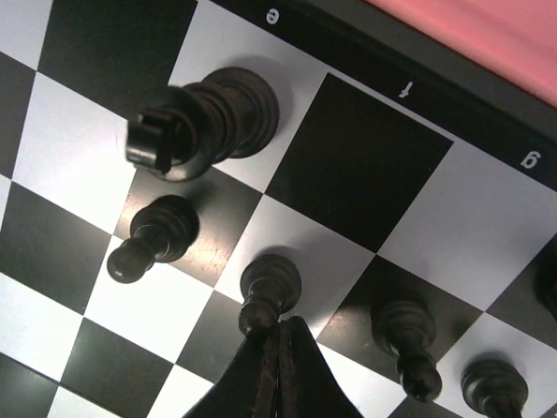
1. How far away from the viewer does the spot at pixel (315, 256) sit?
The spot at pixel (315, 256) sits about 9.4 cm away.
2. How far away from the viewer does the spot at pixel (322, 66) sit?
The spot at pixel (322, 66) sits about 7.9 cm away.
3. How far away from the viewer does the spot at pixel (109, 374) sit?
The spot at pixel (109, 374) sits about 11.9 cm away.
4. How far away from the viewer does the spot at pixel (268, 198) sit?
The spot at pixel (268, 198) sits about 9.0 cm away.
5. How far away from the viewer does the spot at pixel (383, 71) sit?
The spot at pixel (383, 71) sits about 7.7 cm away.
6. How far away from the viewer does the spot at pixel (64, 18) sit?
The spot at pixel (64, 18) sits about 8.4 cm away.
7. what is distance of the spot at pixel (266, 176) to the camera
Approximately 8.9 cm.
